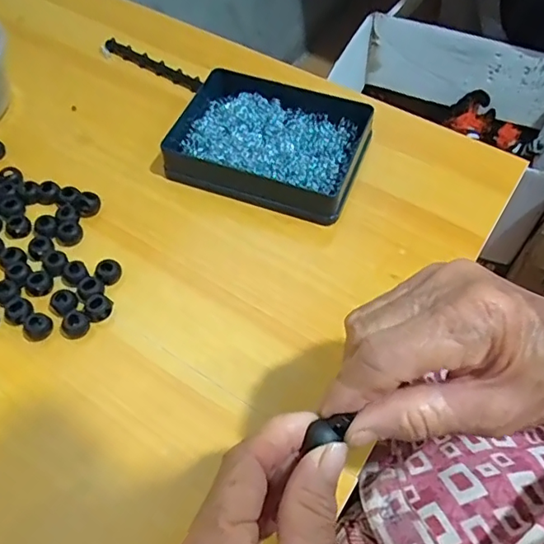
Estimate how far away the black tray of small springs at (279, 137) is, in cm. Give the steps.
Endpoints: (179, 115), (358, 168)
Actual size ≈ 15.3 cm
Size in the image = √((358 - 179)² + (168 - 115)²) = 187 px
Focal length ≈ 520 px
Distance from the camera = focal length × actual size / size in the image = 520 × 15.3 / 187 = 42.5 cm
